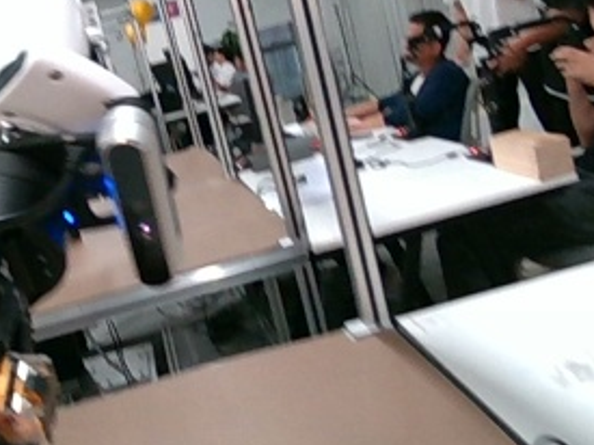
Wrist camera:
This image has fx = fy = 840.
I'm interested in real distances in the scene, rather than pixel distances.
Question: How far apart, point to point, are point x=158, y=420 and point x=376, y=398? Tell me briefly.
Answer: Between point x=158, y=420 and point x=376, y=398, the distance is 33.3 cm.

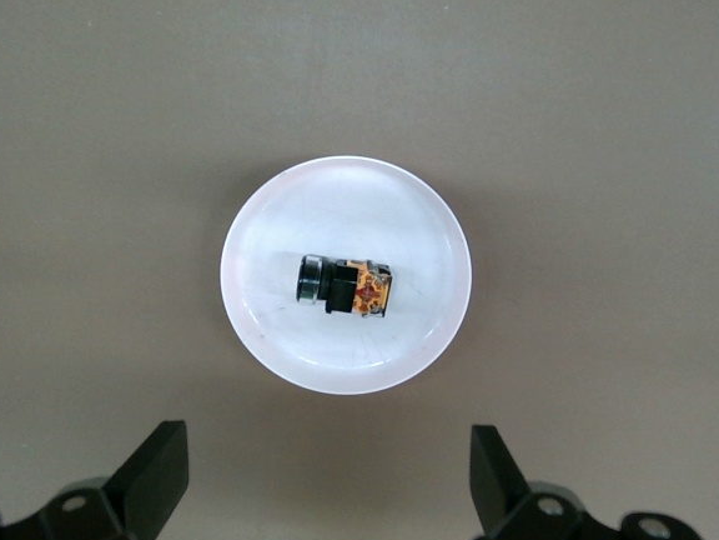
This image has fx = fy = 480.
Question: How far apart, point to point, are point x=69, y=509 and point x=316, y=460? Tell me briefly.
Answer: Between point x=69, y=509 and point x=316, y=460, the distance is 33.7 cm.

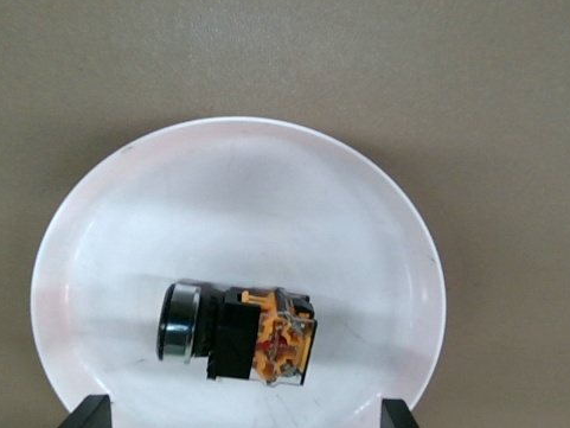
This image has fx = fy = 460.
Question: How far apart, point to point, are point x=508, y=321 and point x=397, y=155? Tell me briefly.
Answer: Between point x=508, y=321 and point x=397, y=155, the distance is 10.3 cm.

